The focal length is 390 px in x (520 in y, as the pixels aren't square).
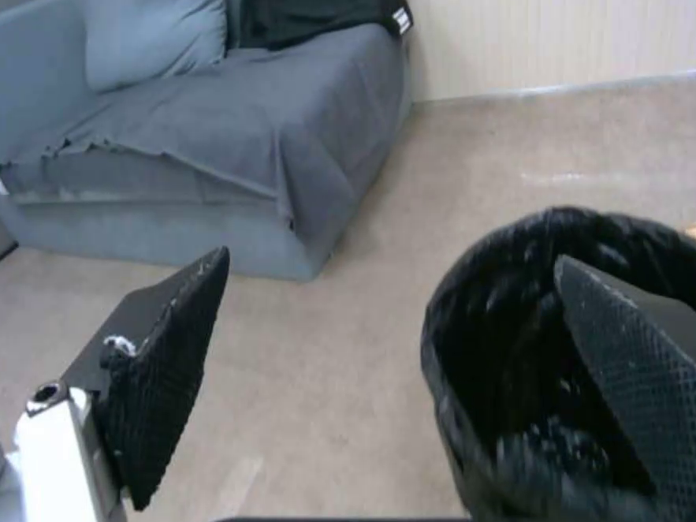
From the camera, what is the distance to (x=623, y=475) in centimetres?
44.1

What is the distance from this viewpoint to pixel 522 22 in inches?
43.81

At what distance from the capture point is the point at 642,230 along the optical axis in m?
0.34

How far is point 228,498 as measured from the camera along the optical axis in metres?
0.57

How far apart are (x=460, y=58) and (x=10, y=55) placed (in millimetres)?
1484

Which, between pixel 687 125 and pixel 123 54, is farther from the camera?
pixel 123 54

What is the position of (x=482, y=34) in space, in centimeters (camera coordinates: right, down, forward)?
(40.4, -50.8, 116.5)

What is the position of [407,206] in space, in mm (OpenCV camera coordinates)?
(146, -99, 955)

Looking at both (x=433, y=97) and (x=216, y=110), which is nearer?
(x=216, y=110)

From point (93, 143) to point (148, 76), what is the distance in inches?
16.79

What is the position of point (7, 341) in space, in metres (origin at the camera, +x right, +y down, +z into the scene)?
(-0.932, 0.164, 1.044)

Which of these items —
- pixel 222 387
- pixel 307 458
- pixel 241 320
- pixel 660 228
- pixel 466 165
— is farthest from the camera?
pixel 466 165

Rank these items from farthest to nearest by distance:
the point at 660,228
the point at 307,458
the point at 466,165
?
the point at 466,165
the point at 307,458
the point at 660,228

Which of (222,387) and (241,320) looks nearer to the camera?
(222,387)

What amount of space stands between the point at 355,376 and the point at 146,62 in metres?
1.08

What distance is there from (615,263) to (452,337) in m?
0.16

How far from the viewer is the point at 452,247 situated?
0.81 metres

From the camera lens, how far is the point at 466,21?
3.838 feet

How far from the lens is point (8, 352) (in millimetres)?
1005

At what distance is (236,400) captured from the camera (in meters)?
0.69

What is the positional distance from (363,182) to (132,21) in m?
0.88

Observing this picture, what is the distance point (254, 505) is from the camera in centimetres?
55.0

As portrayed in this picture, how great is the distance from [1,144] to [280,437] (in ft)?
4.44
